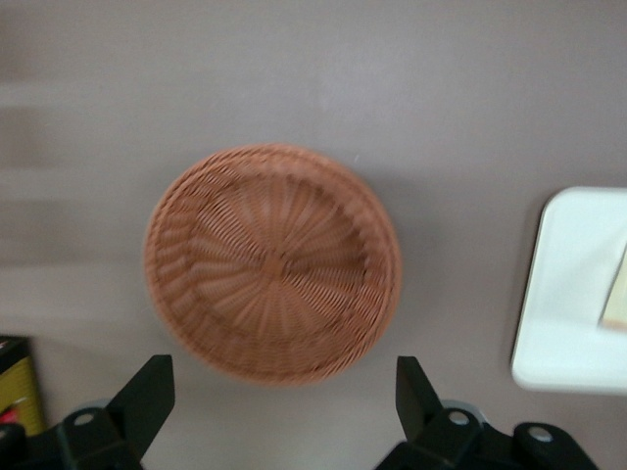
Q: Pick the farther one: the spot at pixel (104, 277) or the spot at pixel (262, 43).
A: The spot at pixel (104, 277)
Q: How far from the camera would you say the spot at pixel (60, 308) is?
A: Around 522 mm
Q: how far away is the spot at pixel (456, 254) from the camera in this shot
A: Around 472 mm
